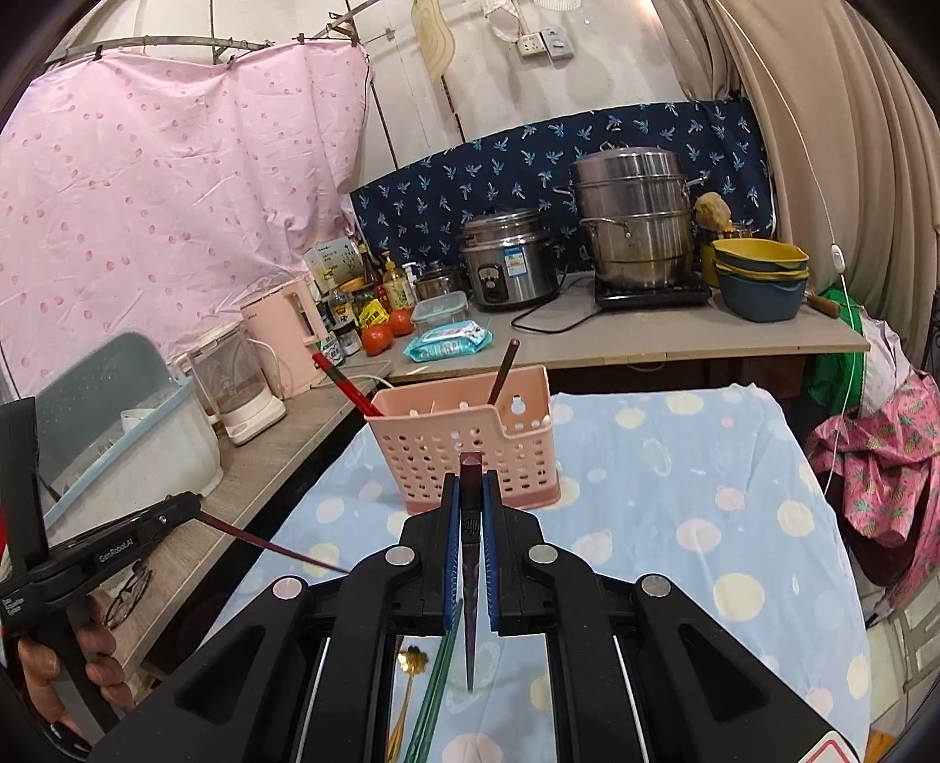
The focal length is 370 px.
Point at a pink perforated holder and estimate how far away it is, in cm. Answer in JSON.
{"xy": [432, 422], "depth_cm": 34.4}
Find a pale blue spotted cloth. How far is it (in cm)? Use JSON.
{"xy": [700, 488], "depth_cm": 34.1}
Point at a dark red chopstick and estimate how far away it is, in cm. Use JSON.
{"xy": [351, 390], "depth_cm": 34.9}
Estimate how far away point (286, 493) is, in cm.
52.1
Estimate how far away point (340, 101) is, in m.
0.94
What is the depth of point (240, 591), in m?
0.35
